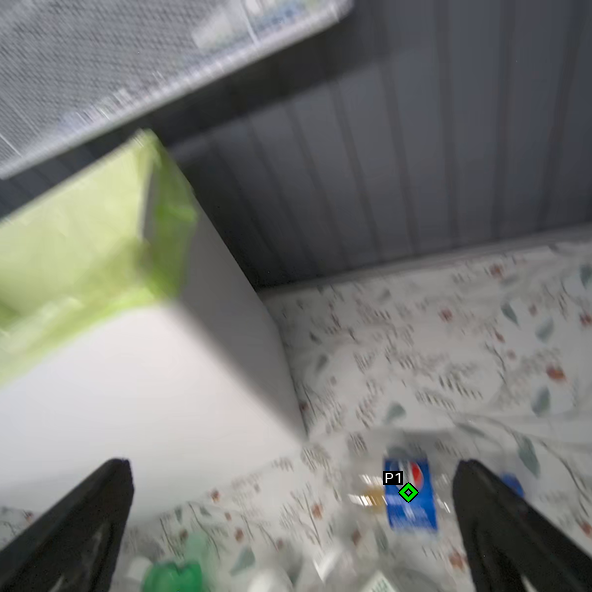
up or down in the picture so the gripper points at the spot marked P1 Down from the camera's view.
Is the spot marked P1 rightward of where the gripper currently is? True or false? true
